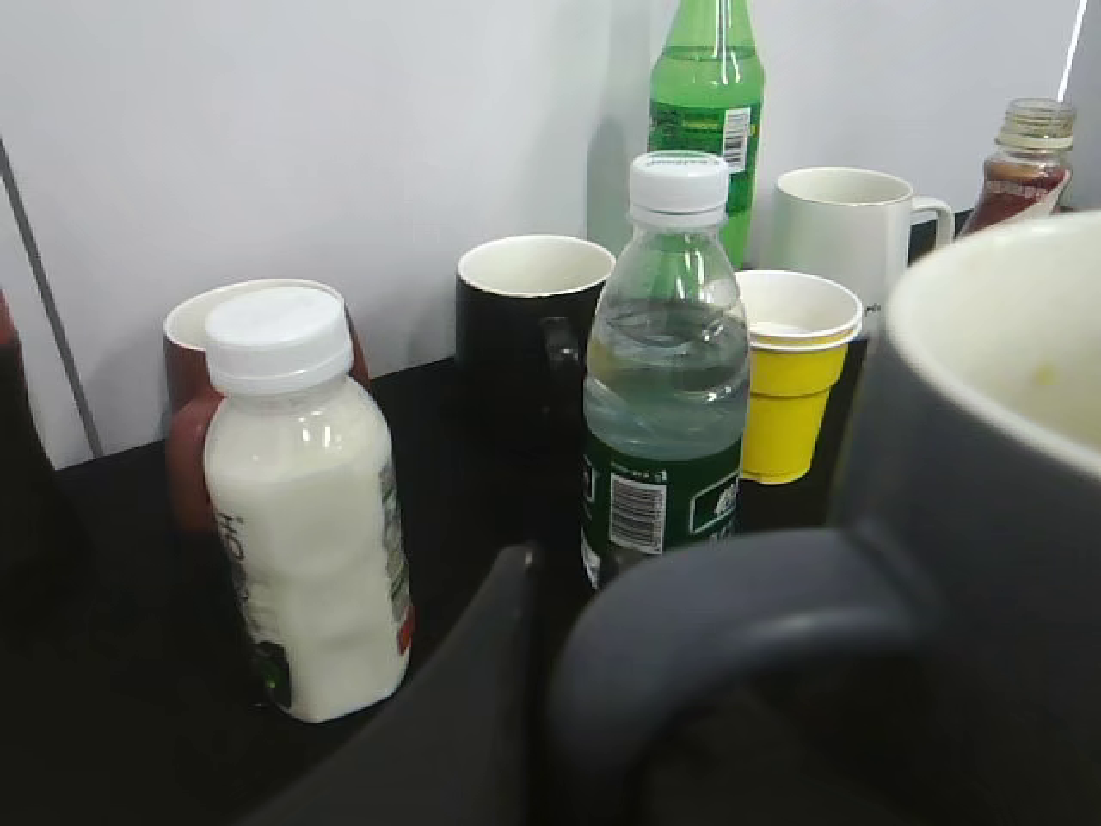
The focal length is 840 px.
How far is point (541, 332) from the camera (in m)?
0.391
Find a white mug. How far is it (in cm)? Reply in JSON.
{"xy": [843, 219], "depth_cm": 51.0}
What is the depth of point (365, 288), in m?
0.476
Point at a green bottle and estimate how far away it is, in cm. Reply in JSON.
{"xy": [709, 73], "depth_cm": 44.3}
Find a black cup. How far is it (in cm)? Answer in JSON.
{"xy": [528, 405], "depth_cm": 40.5}
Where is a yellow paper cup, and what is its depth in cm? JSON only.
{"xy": [804, 319], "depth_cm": 41.2}
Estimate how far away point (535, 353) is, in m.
0.395
